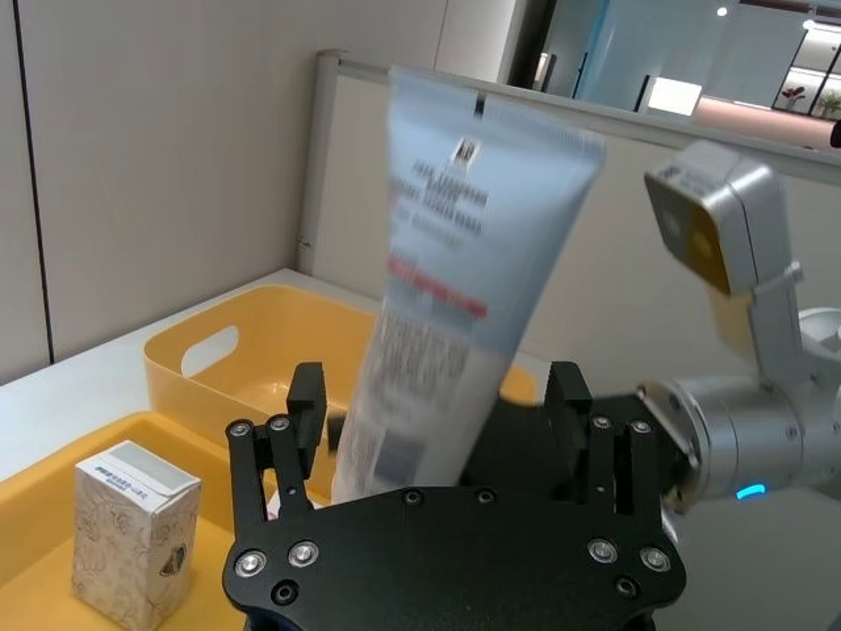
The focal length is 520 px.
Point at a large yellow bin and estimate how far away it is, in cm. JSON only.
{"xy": [279, 327], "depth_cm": 52.8}
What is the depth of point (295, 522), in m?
0.122
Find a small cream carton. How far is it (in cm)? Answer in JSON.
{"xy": [136, 500], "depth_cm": 27.8}
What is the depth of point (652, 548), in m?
0.113
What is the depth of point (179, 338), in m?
0.438
